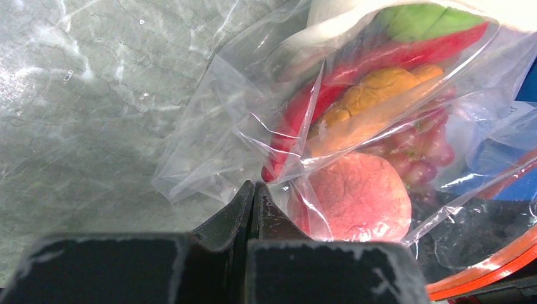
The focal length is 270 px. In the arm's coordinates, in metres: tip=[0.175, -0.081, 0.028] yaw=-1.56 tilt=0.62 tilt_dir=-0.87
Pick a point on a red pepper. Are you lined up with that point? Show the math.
Red pepper: at (409, 55)
Spot straight below the gripper: (238, 164)
Gap right in the picture ≈ 0.098 m
Gap up in the picture ≈ 0.063 m
Picture right, in the arm's axes = (cos(yaw), sin(yaw)) = (cos(-1.56), sin(-1.56)) = (0.011, -1.000)
Picture up, in the arm's axes = (-sin(yaw), cos(yaw)) = (1.000, 0.011)
Move = gap right · picture right + gap up · picture up = 0.098 · (0.011, -1.000) + 0.063 · (1.000, 0.011) = (0.064, -0.097) m
Goal = tip + move = (0.175, -0.081) + (0.064, -0.097) = (0.239, -0.178) m
Length of the move = √(0.064² + (-0.097)²) = 0.116 m
Lined up (within 0.02 m)? 0.116 ≥ 0.02, so no
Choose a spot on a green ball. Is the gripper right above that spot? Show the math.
Green ball: at (415, 22)
Spot straight below the gripper: (238, 164)
Gap right in the picture ≈ 0.099 m
Gap up in the picture ≈ 0.080 m
Picture right, in the arm's axes = (cos(yaw), sin(yaw)) = (cos(-1.56), sin(-1.56)) = (0.011, -1.000)
Picture up, in the arm's axes = (-sin(yaw), cos(yaw)) = (1.000, 0.011)
Move = gap right · picture right + gap up · picture up = 0.099 · (0.011, -1.000) + 0.080 · (1.000, 0.011) = (0.081, -0.098) m
Goal = tip + move = (0.175, -0.081) + (0.081, -0.098) = (0.256, -0.179) m
Length of the move = √(0.081² + (-0.098)²) = 0.127 m
Lined up (within 0.02 m)? 0.127 ≥ 0.02, so no
